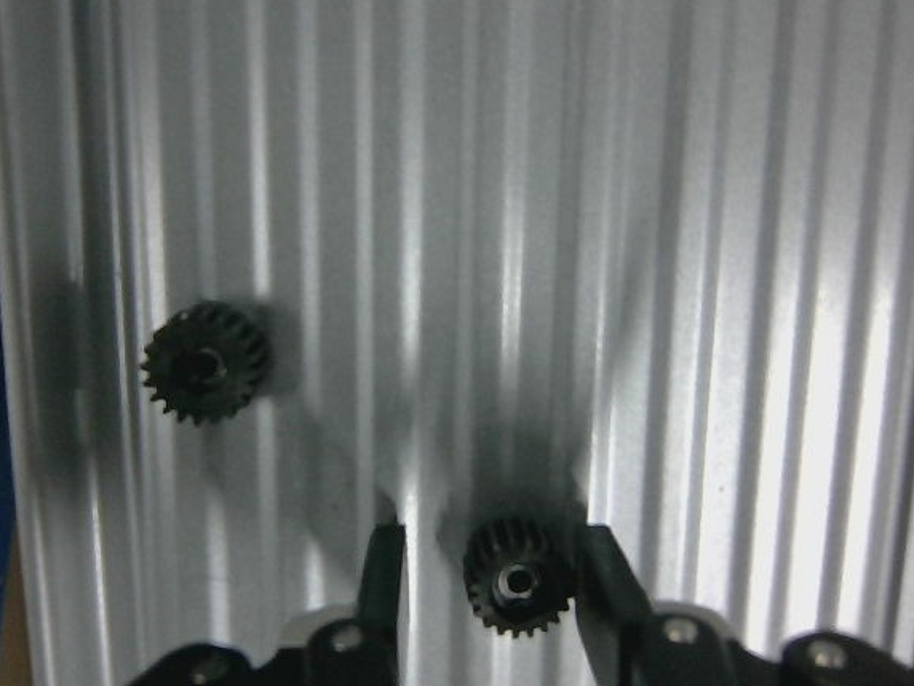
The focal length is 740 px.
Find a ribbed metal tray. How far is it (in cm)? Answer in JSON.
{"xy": [571, 194], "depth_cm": 14.7}
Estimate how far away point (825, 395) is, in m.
0.155
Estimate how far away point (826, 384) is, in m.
0.154
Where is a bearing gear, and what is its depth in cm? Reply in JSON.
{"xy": [205, 365], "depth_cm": 13.7}
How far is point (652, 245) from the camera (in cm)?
14.9
